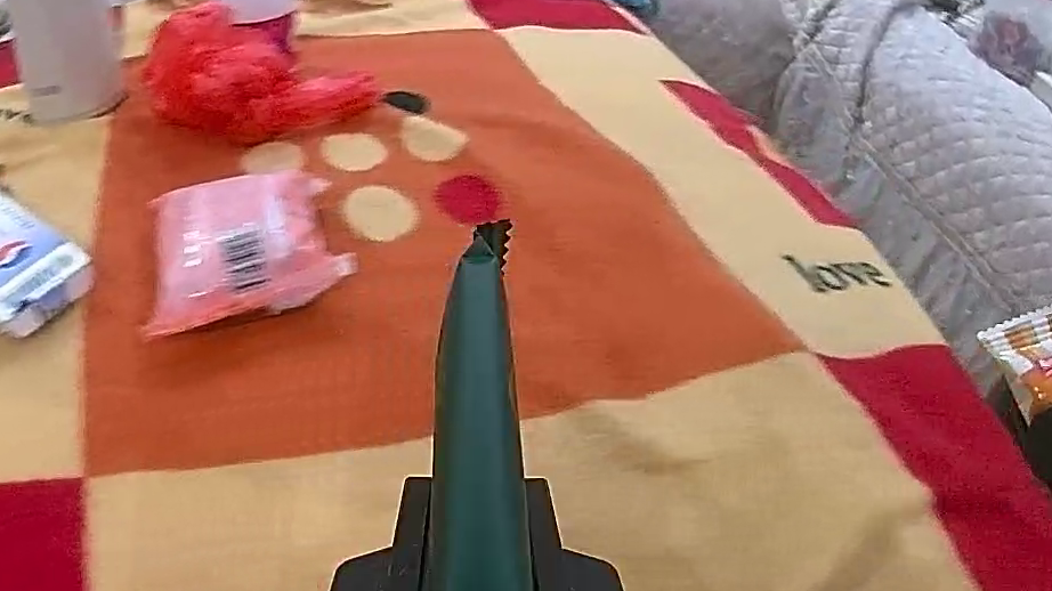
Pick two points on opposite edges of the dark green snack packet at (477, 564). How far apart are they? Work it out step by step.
Real span ~ 1.4 cm
Opposite edges: (424, 569), (531, 560)
Apparent span = sqrt((531 - 424)**2 + (569 - 560)**2) = 107 px
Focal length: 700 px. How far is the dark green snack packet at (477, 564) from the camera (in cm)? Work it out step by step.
Distance = focal length * real span / apparent span = 700 * 1.4 / 107 = 9.2 cm
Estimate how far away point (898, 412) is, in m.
0.23
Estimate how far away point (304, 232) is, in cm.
24.8
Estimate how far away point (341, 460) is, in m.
0.21
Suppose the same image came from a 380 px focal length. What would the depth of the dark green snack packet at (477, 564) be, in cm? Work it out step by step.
Distance = focal length * real span / apparent span = 380 * 1.4 / 107 = 5.0 cm
